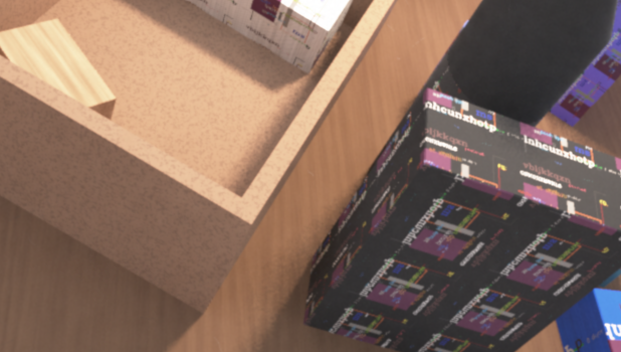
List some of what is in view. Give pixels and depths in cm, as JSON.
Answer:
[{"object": "box", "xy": [473, 236], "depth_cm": 50.2}]

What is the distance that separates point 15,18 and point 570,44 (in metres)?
0.421

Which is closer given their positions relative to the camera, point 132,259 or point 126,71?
point 132,259

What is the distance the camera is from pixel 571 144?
513 mm

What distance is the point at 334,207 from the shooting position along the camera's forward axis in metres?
0.686

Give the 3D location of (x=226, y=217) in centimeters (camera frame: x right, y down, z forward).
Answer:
(-5.1, 2.6, 50.3)

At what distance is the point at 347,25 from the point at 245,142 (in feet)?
0.678

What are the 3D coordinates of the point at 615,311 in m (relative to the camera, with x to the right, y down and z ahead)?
(0.248, 0.110, 0.650)

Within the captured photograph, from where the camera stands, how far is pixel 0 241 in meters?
0.566

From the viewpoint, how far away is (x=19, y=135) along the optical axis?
53.0 cm

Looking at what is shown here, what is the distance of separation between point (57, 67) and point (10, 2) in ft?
0.290

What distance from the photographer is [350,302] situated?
0.577m

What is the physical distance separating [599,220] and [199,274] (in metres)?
0.262

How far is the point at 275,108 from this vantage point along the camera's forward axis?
726 millimetres

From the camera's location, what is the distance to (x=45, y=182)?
1.818 ft

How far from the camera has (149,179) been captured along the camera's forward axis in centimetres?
50.8
